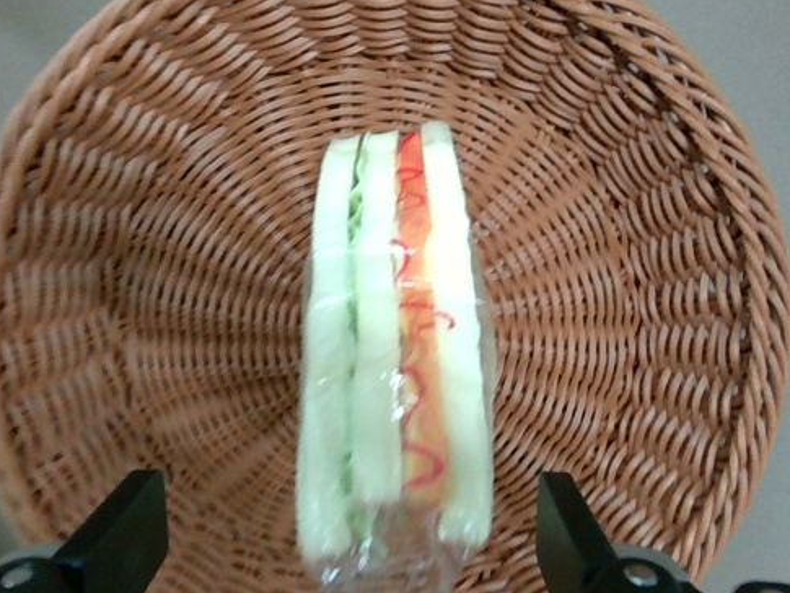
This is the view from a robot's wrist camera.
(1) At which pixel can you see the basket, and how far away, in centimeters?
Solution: (124,289), 25.8 cm
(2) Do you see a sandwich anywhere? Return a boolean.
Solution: true
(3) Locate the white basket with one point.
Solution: no white basket visible
